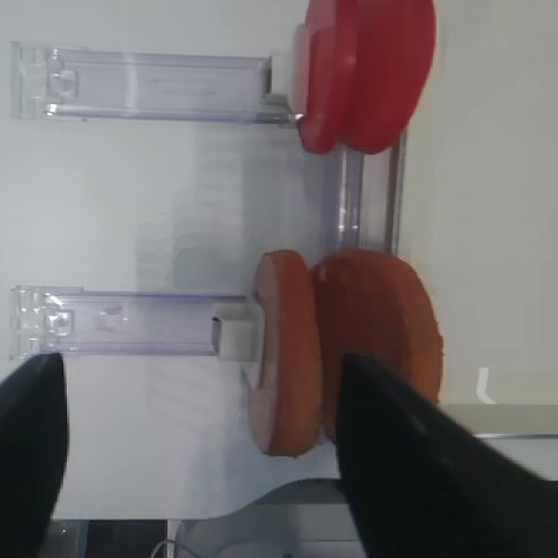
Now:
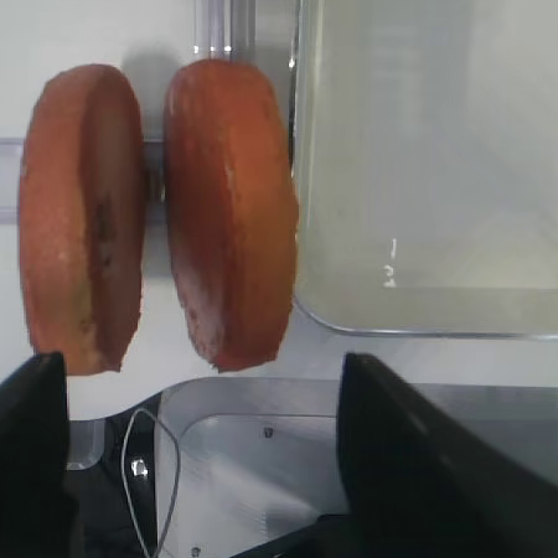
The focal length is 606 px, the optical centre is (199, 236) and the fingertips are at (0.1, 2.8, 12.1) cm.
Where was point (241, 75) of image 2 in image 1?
[394, 260]
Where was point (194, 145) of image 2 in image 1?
[357, 302]
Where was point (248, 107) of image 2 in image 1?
[409, 281]
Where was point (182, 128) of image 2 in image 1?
[339, 291]
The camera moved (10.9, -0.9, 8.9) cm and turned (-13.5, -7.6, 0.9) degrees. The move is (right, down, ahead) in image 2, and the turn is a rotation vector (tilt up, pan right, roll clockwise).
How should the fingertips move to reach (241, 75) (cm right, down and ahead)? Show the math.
Match in image 1: (394, 260)
Lens distortion: small
Without the rotation = (394, 260) rotated by (13.5, 7.6, -0.9) degrees = (492, 109)
Disparity in x = 492 − 241 = 251 px
Pixels from centre = 492 − 199 = 293 px
Depth = (focal length × move right − pixels from centre × move ahead) ÷ disparity = (606 × 10.9 − 293 × 8.9) ÷ 251 = (6605.4 − 2607.7) ÷ 251 = 3997.7 ÷ 251 = 15.9 cm
Right of the camera = (x − centre x) × depth ÷ focal length = (241 − 199) × 15.9 ÷ 606 = 1.1 cm
Down from the camera = (y − centre y) × depth ÷ focal length = (75 − 236) × 15.9 ÷ 606 = -4.2 cm
Offset = (right, down, depth) − fingertips = (1.1, -4.2, 15.9) − (0.1, 2.8, 12.1) = (1.0, -7.0, 3.8) cm
Is that point where the fingertips would close? no
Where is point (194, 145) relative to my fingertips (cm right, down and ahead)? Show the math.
Match in image 1: (357, 302)
Lens distortion: small
Without the rotation = (357, 302) rotated by (13.5, 7.6, -0.9) degrees = (447, 155)
Disparity in x = 447 − 194 = 253 px
Pixels from centre = 447 − 199 = 248 px
Depth = (focal length × move right − pixels from centre × move ahead) ÷ disparity = (606 × 10.9 − 248 × 8.9) ÷ 253 = (6605.4 − 2207.2) ÷ 253 = 4398.2 ÷ 253 = 17.4 cm
Right of the camera = (x − centre x) × depth ÷ focal length = (194 − 199) × 17.4 ÷ 606 = -0.1 cm
Down from the camera = (y − centre y) × depth ÷ focal length = (145 − 236) × 17.4 ÷ 606 = -2.6 cm
Offset = (right, down, depth) − fingertips = (-0.1, -2.6, 17.4) − (0.1, 2.8, 12.1) = (-0.2, -5.4, 5.3) cm
Is that point where the fingertips would close? no
